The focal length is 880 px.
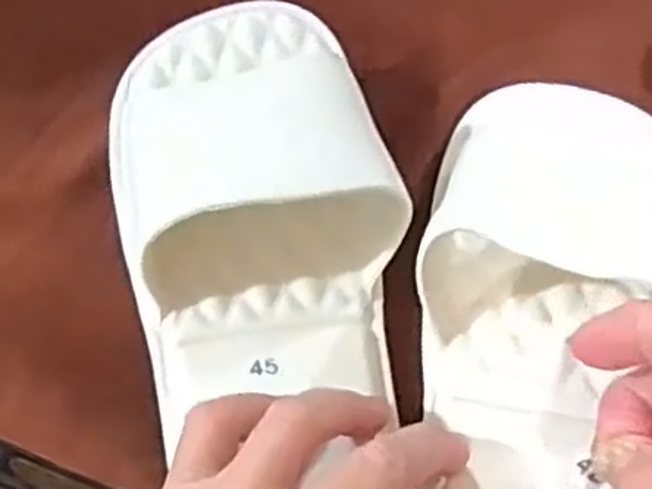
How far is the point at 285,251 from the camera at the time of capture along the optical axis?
32.6 cm

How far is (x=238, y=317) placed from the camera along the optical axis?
32.2cm

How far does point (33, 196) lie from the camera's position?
38.0 centimetres

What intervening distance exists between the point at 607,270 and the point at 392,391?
0.082 metres

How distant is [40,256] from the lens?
0.358m

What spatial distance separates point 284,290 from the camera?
33.1 centimetres

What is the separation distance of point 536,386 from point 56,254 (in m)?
0.196

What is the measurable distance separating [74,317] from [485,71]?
223 millimetres

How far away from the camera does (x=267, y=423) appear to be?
0.261 metres

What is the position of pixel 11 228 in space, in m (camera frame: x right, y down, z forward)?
(-0.134, -0.007, 0.366)

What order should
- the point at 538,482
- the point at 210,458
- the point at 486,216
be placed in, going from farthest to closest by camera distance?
the point at 486,216 → the point at 538,482 → the point at 210,458

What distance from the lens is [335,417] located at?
0.274m

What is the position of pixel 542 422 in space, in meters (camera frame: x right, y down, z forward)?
(0.073, 0.061, 0.304)

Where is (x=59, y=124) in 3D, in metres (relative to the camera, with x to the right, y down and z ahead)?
(-0.125, -0.055, 0.413)

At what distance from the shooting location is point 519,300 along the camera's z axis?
338mm

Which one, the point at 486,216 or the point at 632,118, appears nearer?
the point at 486,216

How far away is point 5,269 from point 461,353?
0.605ft

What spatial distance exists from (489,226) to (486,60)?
14.9cm

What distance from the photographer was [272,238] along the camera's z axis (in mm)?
321

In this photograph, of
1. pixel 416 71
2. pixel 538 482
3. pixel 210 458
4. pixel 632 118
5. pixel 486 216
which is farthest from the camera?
pixel 416 71

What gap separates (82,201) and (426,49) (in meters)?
0.182
